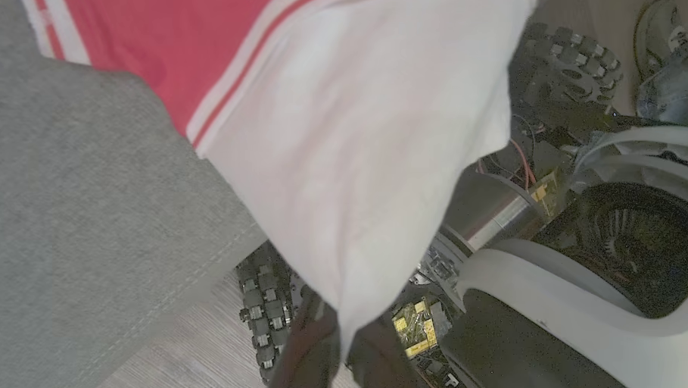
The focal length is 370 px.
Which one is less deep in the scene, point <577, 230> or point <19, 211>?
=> Point <19, 211>
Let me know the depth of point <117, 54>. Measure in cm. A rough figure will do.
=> ~16 cm
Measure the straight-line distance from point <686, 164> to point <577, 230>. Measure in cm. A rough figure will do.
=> ~8 cm
